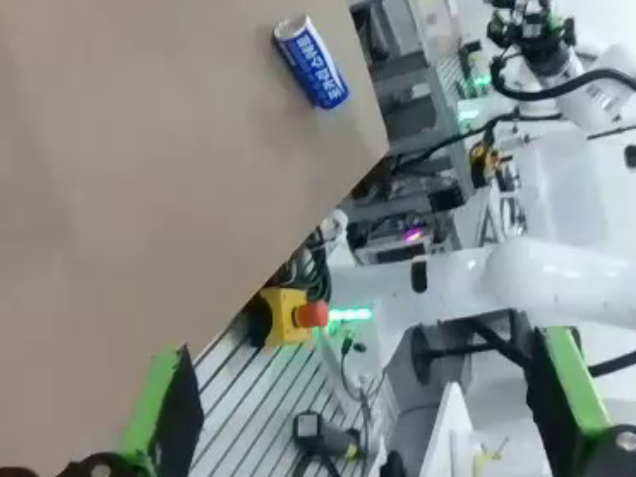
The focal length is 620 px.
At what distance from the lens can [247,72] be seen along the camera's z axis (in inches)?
26.96

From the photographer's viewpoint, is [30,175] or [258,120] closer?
[30,175]

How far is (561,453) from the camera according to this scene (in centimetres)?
11.8

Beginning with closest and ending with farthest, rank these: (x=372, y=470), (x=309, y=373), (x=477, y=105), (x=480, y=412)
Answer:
(x=309, y=373) < (x=372, y=470) < (x=477, y=105) < (x=480, y=412)

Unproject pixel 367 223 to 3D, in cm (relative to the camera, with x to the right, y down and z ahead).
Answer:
(24.4, -7.0, 303.6)

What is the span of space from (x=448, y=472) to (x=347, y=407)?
301 millimetres

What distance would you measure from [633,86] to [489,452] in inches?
33.15

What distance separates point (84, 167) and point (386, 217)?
8.466ft

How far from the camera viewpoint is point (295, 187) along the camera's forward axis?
748mm

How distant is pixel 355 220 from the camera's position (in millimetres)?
2999

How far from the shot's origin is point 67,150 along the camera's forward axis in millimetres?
423

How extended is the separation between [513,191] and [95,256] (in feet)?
8.457

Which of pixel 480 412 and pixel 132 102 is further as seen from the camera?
pixel 480 412

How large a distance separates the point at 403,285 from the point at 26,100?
2.329 ft

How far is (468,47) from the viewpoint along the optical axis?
301.5cm

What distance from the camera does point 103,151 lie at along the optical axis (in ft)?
1.503

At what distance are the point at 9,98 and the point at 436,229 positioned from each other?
105.62 inches

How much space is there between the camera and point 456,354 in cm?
368.6

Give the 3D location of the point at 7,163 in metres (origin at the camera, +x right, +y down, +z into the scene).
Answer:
(-0.204, -0.046, 0.372)

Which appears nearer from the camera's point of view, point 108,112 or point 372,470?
point 108,112

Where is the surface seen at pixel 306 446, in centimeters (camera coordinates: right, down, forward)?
(-1.9, 31.9, 91.6)

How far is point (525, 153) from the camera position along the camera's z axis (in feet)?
9.459

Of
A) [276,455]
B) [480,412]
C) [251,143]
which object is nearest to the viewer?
[251,143]
